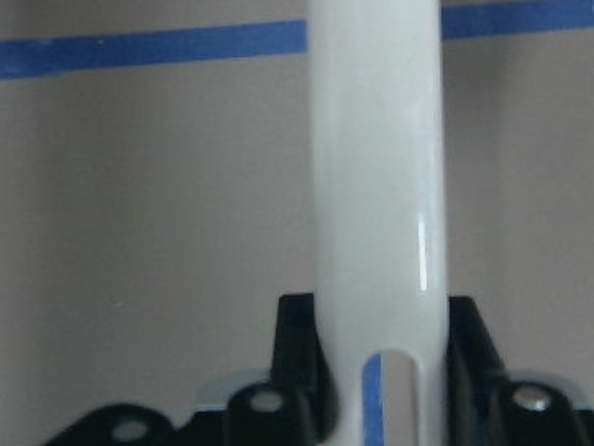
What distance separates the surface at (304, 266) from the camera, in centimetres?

approx. 25.8 centimetres

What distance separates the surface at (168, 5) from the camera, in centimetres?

approx. 21.2 centimetres

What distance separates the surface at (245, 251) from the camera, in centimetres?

approx. 25.4 centimetres

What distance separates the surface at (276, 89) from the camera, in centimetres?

approx. 22.6 centimetres

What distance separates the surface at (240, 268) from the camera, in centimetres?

approx. 25.8 centimetres

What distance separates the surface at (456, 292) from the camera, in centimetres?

approx. 26.5 centimetres

